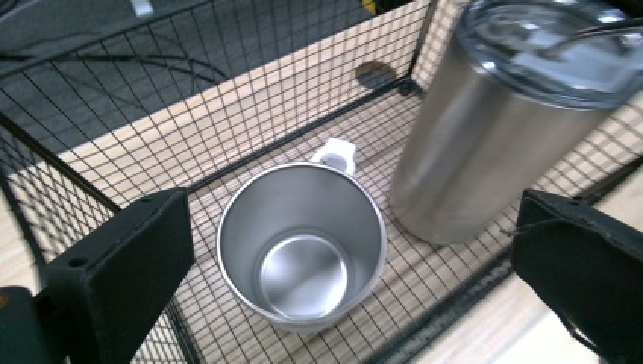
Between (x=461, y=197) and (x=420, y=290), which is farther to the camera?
(x=420, y=290)

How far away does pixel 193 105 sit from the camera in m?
0.352

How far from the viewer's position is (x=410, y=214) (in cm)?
25.2

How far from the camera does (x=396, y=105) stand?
0.353m

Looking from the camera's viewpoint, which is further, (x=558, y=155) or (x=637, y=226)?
(x=637, y=226)

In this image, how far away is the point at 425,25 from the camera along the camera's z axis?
312 millimetres

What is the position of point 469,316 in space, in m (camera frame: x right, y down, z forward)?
(0.116, 0.105, 0.254)

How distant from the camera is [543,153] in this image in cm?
15.9

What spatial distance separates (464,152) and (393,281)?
0.423ft

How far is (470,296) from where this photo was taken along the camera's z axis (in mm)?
248

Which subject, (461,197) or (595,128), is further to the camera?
(461,197)

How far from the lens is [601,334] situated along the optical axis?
64 millimetres

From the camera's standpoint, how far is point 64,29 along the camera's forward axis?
1316 mm

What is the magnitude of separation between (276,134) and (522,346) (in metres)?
0.274

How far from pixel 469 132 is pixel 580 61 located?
5.2 centimetres

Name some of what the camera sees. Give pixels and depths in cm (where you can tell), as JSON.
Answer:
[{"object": "steel mug", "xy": [301, 247]}, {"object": "lidded steel tumbler", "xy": [487, 144], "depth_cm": 16.4}]

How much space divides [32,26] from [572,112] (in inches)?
72.06

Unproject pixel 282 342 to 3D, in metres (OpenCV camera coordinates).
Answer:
(-0.027, 0.118, 0.240)
